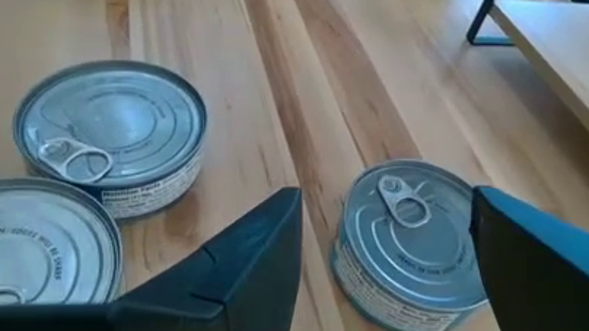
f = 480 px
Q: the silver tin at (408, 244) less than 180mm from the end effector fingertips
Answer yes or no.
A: Yes
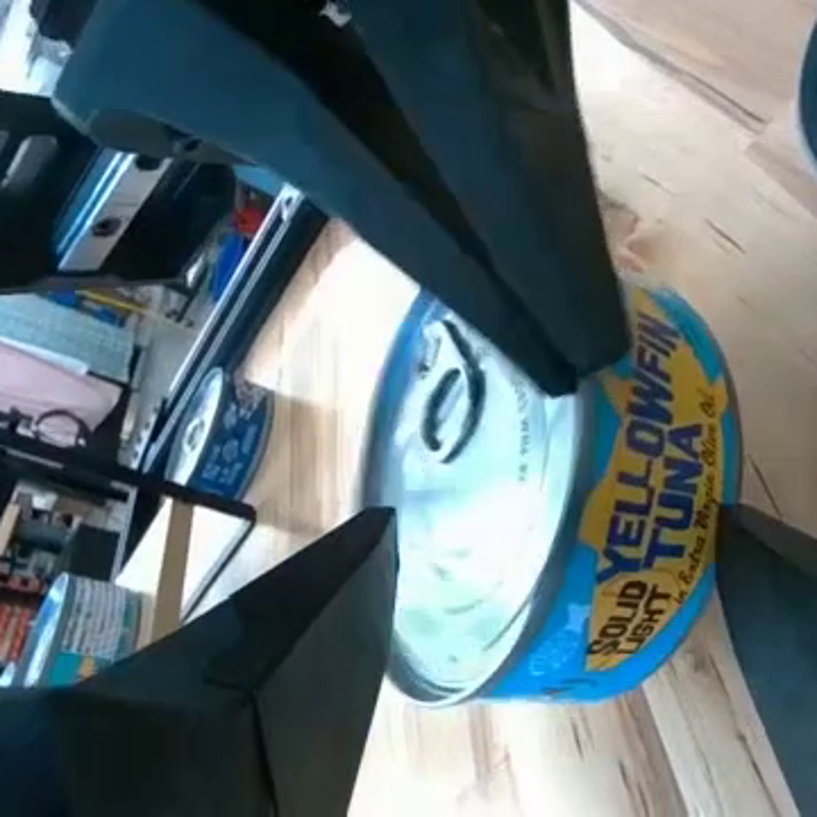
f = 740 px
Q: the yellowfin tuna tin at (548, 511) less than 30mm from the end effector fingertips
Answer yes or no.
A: Yes
